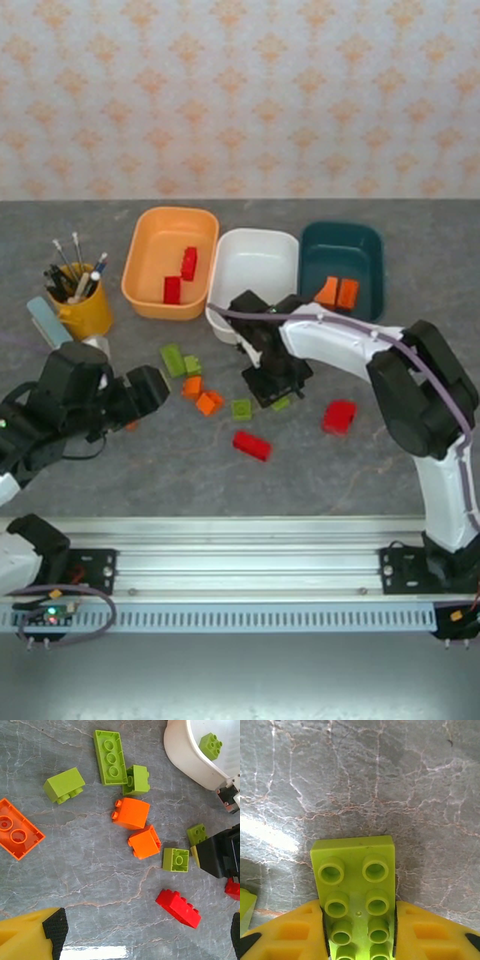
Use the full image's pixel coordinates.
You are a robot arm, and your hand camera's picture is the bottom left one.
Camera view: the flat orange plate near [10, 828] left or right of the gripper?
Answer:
left
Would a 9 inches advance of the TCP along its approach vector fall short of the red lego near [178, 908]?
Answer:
nope
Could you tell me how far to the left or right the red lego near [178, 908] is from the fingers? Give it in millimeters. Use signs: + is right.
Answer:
40
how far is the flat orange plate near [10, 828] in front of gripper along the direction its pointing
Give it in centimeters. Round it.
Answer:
10
